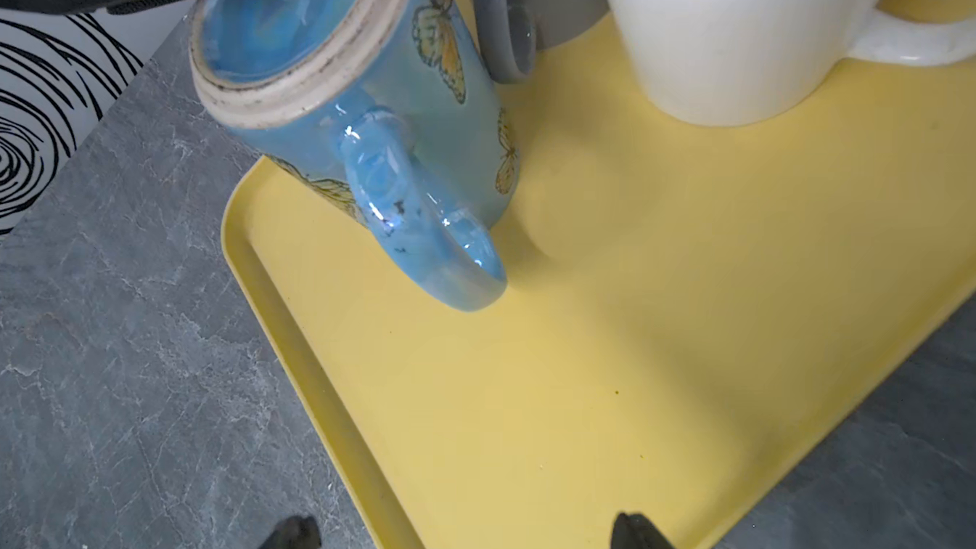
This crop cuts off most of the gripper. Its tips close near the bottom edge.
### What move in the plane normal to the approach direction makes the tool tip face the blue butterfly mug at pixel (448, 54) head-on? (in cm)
0.3 cm to the left, 7.2 cm up.

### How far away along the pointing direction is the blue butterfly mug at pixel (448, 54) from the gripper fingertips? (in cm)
10.9 cm.

